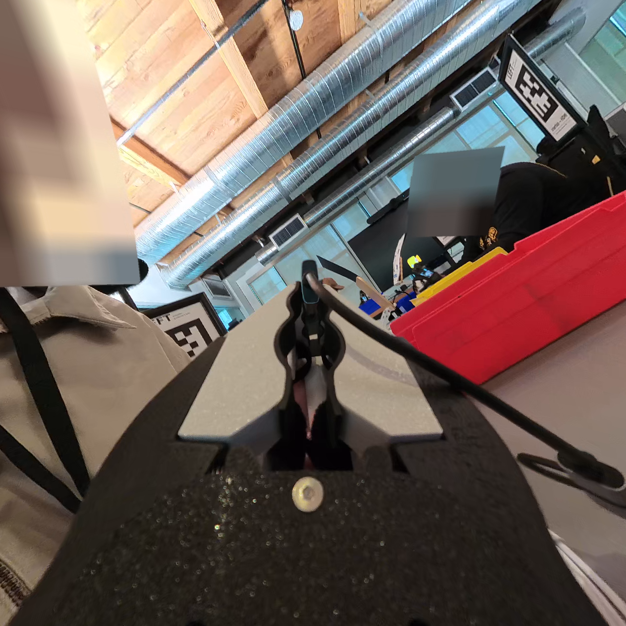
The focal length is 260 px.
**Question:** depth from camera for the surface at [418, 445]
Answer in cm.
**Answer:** 6cm

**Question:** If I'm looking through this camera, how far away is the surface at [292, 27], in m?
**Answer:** 2.29m

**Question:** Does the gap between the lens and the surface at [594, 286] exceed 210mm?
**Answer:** yep

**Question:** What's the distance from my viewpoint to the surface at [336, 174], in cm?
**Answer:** 491cm

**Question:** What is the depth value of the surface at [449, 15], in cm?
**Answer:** 263cm

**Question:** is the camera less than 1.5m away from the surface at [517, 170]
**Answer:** yep

